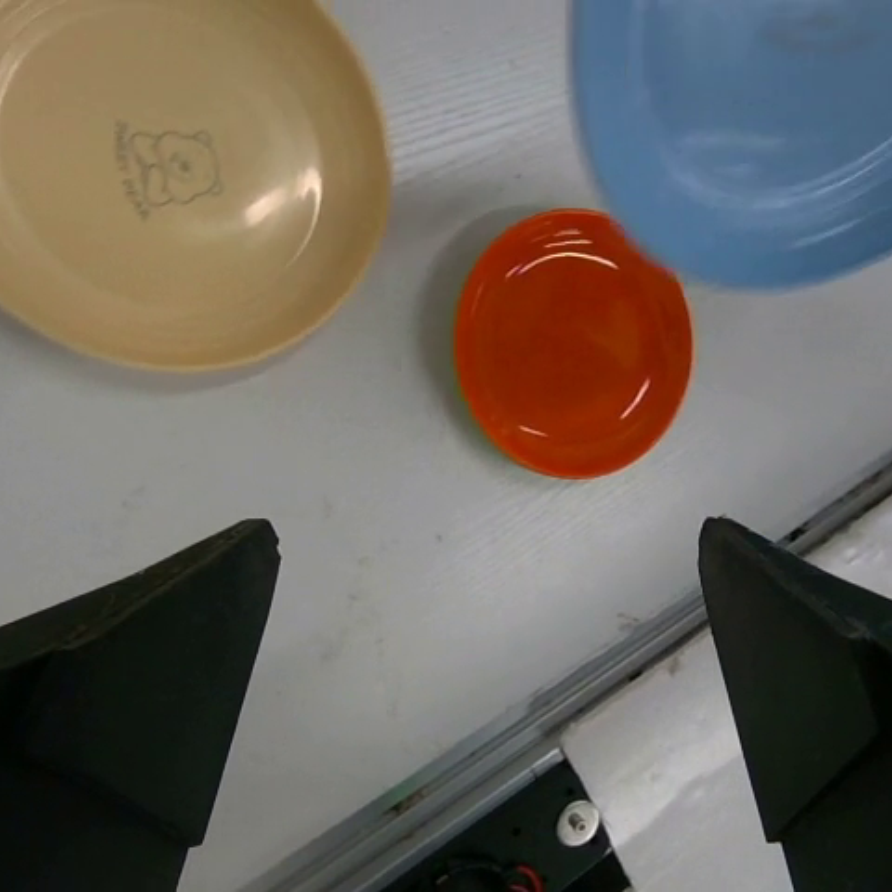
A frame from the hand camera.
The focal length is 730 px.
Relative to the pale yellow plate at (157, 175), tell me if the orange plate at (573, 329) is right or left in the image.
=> Right
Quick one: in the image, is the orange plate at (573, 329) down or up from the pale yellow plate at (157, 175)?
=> Down
